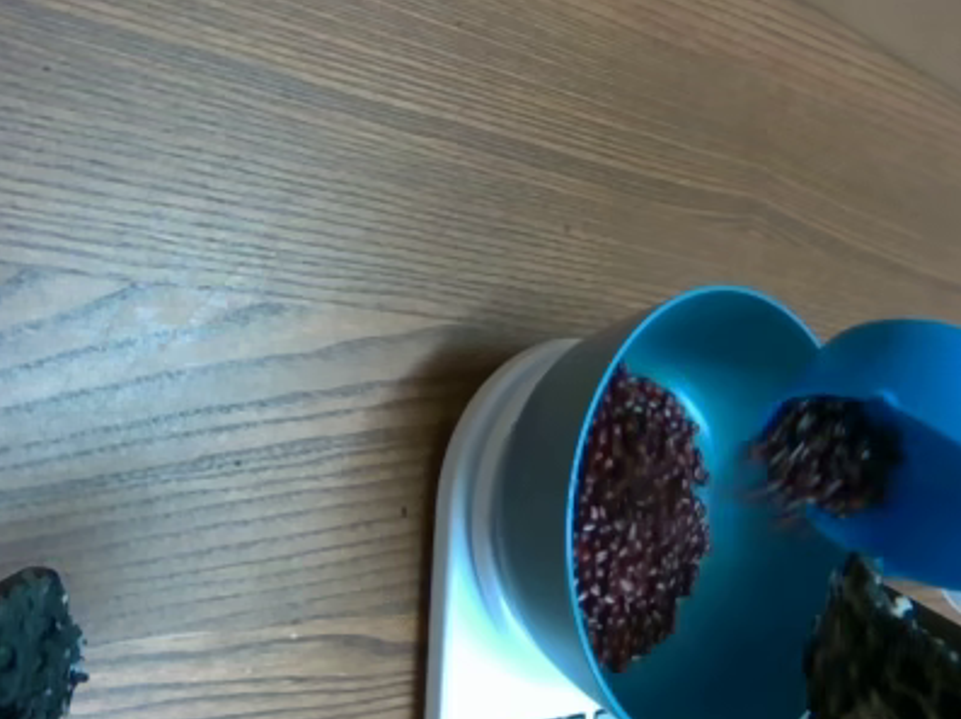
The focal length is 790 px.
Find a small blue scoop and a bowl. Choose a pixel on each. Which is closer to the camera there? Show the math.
Small blue scoop: at (954, 536), depth ≈ 23.1 cm
Bowl: at (708, 696), depth ≈ 30.7 cm
Comparison: 23.1 < 30.7
Closer: small blue scoop
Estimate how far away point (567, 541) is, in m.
0.234
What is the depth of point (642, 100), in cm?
42.8
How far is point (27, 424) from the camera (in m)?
0.246
